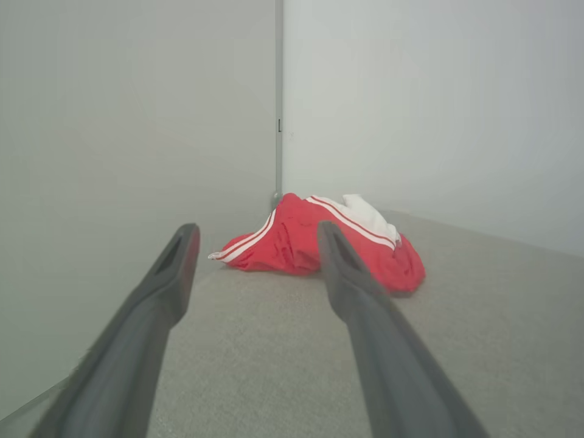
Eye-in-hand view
From where the picture was taken, the point at x=483, y=67 is about 58.5 centimetres away.
Measured in 3D, the distance from the point at x=537, y=202 to the point at x=163, y=102 is 77.0 centimetres.
Going straight from the point at x=344, y=421 to the point at x=576, y=100 covers 66.5 centimetres.
Along the optical axis, the point at x=537, y=202 lies beyond the point at x=293, y=222 by 22.9 centimetres.
